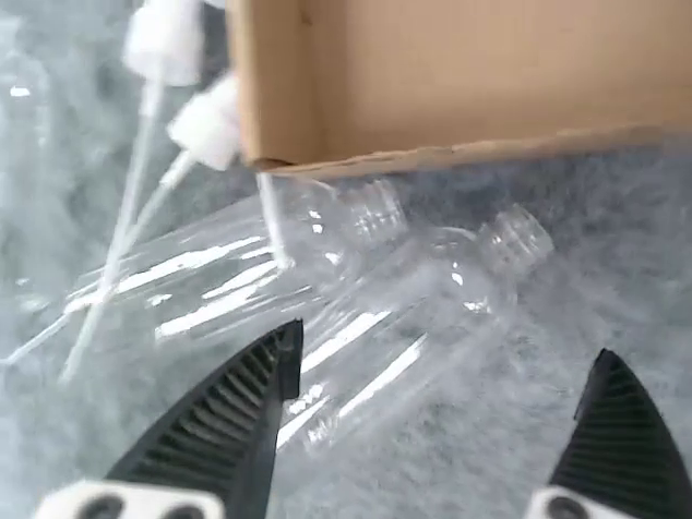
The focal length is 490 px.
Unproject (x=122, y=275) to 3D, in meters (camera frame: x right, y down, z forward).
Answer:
(-0.095, 0.007, 0.212)

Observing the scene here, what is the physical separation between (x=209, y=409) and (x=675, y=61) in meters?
0.170

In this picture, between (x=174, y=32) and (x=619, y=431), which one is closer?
(x=619, y=431)

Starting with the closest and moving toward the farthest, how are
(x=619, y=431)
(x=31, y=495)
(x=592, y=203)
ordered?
(x=619, y=431) → (x=592, y=203) → (x=31, y=495)

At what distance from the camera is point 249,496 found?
0.088 m

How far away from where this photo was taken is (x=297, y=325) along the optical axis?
13.1cm

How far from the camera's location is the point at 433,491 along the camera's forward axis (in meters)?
0.184

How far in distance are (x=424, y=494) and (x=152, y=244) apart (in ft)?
0.484

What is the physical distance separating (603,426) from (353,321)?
107 mm

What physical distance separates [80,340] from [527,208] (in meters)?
0.194

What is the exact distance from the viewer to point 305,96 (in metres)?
0.178

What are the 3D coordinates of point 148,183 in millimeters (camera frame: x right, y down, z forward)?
(-82, -32, 207)

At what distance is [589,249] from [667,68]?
6.2 centimetres

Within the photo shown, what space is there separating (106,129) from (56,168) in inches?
1.18

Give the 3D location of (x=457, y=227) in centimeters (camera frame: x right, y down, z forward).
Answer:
(4.0, -1.1, 17.4)

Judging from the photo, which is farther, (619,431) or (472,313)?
(472,313)

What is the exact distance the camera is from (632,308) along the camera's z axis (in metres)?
0.162

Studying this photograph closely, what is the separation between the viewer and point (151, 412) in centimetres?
21.4

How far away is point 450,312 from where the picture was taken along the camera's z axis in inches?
7.01

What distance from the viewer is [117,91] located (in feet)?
0.682

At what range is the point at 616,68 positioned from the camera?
0.158 metres

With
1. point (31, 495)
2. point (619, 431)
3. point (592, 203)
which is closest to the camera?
point (619, 431)
